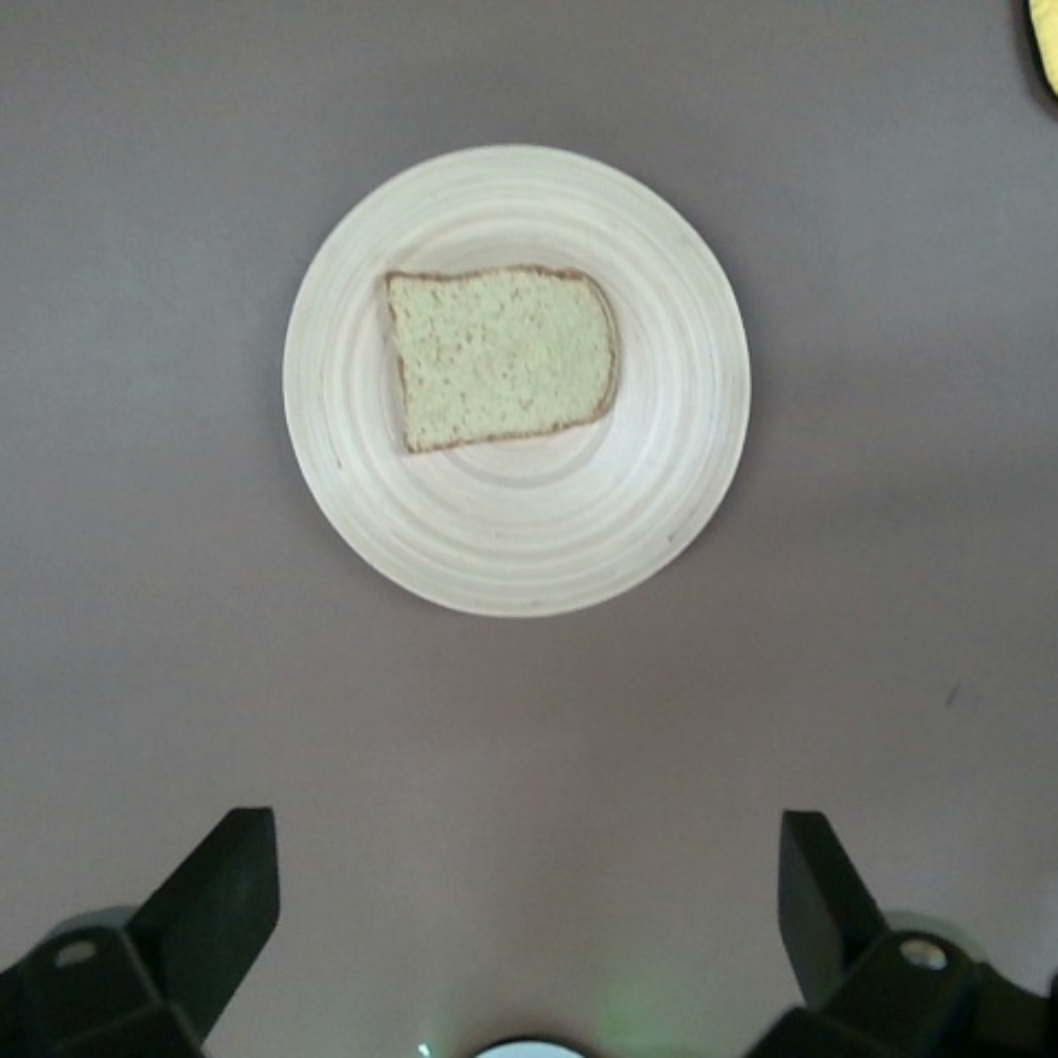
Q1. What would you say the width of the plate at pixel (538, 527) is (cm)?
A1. 29.9

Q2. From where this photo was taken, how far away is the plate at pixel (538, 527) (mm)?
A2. 592

